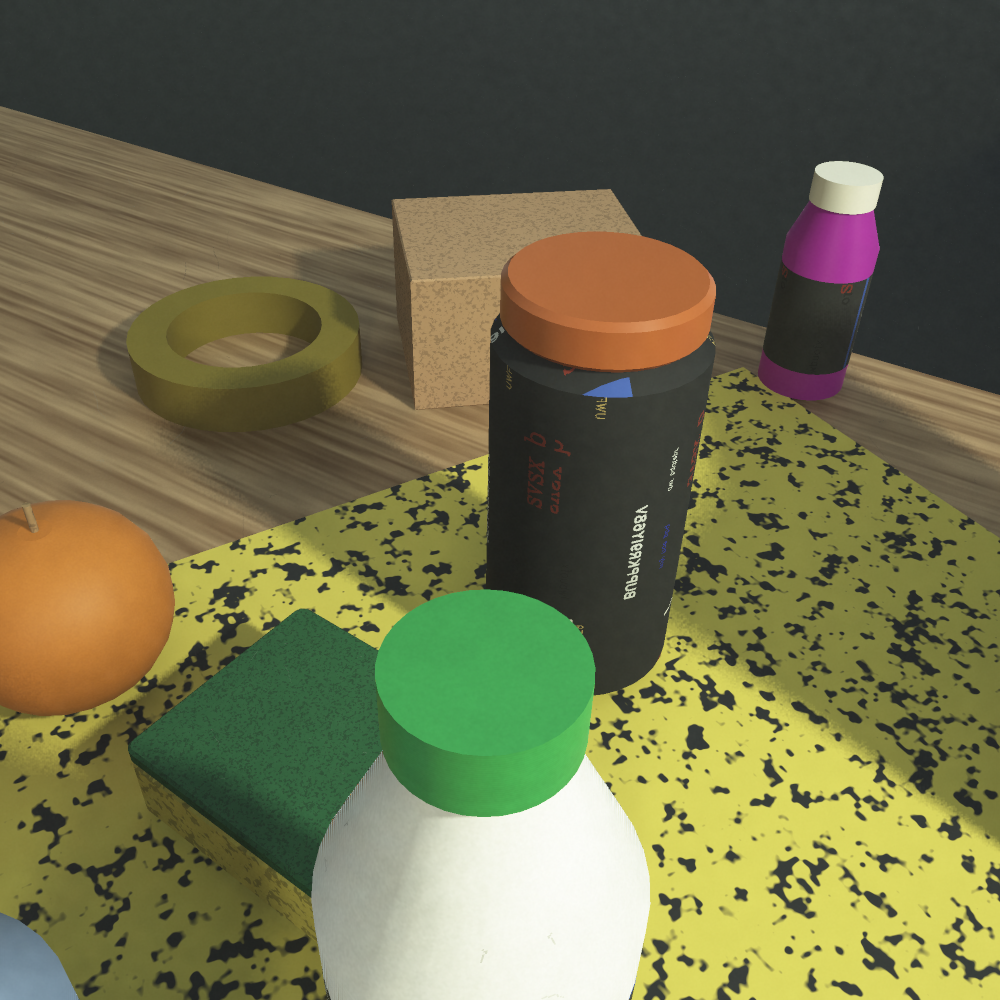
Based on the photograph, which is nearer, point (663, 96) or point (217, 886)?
point (217, 886)

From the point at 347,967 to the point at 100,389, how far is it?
1.345 ft

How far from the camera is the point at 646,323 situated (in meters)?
0.262

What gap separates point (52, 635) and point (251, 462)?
0.167m

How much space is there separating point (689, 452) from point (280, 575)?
0.588ft

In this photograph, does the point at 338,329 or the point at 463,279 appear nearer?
the point at 463,279

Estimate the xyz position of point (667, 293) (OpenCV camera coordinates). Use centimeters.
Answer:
(4.5, -5.6, 27.5)

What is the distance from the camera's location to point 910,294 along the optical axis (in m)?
1.919

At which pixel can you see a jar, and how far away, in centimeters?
(597, 434), 27.8 centimeters

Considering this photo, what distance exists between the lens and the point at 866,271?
467 millimetres

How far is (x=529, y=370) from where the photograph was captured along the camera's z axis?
0.910 feet

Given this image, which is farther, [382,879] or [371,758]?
[371,758]

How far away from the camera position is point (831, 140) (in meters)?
2.581

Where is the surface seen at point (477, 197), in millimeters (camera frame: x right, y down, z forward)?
(-12, -157, 526)

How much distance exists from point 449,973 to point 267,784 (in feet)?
0.502

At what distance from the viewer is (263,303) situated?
0.539m

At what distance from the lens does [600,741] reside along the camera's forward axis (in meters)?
0.339

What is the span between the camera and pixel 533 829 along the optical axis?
141mm
